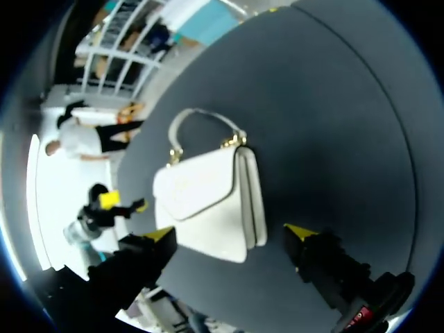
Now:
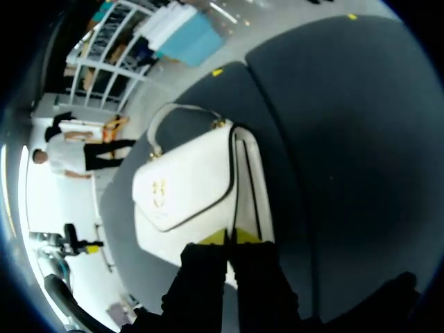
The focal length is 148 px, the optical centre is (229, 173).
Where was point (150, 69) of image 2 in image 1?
[166, 55]
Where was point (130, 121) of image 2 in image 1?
[146, 106]
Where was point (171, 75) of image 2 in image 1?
[188, 58]
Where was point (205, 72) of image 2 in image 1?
hidden
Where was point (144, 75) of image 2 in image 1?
[159, 61]
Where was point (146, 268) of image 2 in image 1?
hidden
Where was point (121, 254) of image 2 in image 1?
[138, 219]
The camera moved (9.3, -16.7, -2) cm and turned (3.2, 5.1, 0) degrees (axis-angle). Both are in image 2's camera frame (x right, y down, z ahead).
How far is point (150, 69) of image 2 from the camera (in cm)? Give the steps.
Match in image 1: (166, 55)
Lens distortion: too large to triangulate
Depth ≈ 203.6 cm
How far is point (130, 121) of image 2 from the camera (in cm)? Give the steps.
Match in image 1: (146, 106)
Lens distortion: too large to triangulate
Depth ≈ 224.6 cm
